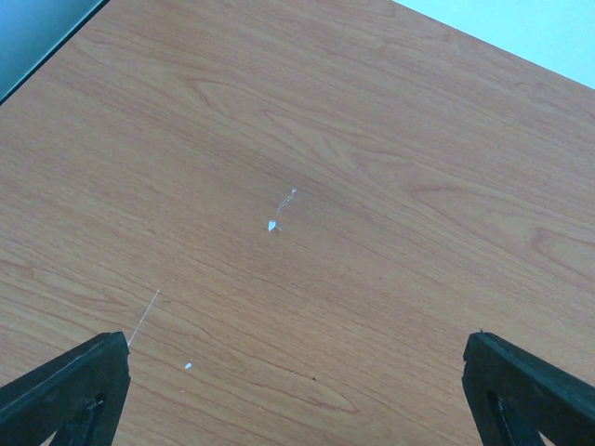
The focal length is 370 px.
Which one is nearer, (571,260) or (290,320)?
(290,320)

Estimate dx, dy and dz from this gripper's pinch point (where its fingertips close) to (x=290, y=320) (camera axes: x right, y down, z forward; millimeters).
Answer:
(-3, 30, 150)

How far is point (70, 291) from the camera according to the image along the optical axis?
9.15 inches

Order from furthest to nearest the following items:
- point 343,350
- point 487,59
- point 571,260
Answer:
point 487,59 > point 571,260 > point 343,350

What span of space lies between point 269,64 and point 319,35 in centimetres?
6.5

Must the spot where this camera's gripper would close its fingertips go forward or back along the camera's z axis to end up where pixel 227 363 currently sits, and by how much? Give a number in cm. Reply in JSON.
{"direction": "forward", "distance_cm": 13.4}

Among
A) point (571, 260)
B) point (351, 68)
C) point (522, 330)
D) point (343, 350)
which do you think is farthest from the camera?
point (351, 68)

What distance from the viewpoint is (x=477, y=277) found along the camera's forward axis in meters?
0.277

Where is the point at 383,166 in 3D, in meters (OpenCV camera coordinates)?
(0.075, -0.049, 0.304)

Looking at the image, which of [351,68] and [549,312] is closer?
[549,312]

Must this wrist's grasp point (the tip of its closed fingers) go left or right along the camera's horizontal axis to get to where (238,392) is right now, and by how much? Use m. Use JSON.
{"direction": "left", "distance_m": 0.035}

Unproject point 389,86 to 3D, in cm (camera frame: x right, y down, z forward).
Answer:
(8.9, -13.0, 34.0)

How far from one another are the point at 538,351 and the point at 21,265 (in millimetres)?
362

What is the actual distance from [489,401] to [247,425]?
0.173 m

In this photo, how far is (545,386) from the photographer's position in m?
0.065

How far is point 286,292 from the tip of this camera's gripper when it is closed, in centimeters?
15.8

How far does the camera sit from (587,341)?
0.270 meters

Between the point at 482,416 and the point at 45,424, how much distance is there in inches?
3.65

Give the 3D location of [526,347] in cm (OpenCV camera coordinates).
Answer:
(16.9, 8.9, 26.1)

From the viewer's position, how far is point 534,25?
0.357m

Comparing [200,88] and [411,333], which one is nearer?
[411,333]

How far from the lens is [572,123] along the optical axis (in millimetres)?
356

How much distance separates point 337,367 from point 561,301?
0.615ft

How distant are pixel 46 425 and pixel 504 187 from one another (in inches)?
13.59

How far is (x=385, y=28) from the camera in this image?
37.0cm

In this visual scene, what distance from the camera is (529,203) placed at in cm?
31.1

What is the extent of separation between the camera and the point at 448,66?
1.189ft
